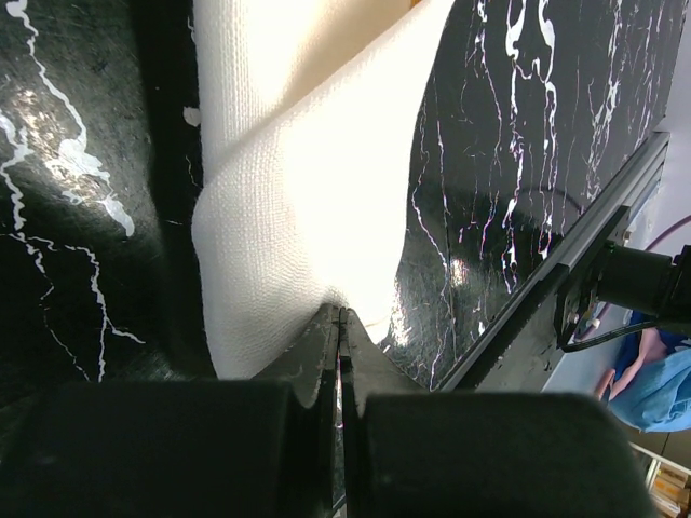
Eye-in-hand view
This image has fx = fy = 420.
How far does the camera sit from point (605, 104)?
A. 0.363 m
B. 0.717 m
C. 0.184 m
A
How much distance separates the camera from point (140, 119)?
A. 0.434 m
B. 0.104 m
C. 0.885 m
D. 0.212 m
B
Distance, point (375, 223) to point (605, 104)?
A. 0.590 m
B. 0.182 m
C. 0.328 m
C
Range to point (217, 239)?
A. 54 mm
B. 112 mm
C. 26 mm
B
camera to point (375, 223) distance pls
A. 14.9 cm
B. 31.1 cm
A
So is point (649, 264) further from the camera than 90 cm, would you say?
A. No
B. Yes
A
